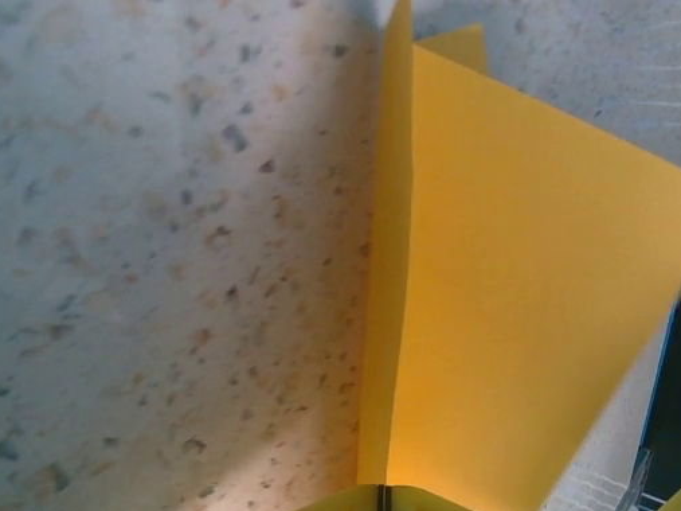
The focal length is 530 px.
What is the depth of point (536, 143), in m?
0.10
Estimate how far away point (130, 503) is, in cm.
8.3
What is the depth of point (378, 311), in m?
0.12
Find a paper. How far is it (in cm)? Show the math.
Pixel: (556, 241)
Opposite edges: (365, 423), (563, 114)
Span in the image = √((563 - 365)² + (423 - 114)²) = 367 px
Real span ≈ 7.7 cm
Distance from the camera = focal length × real span / span in the image = 530 × 7.7 / 367 = 11.1 cm
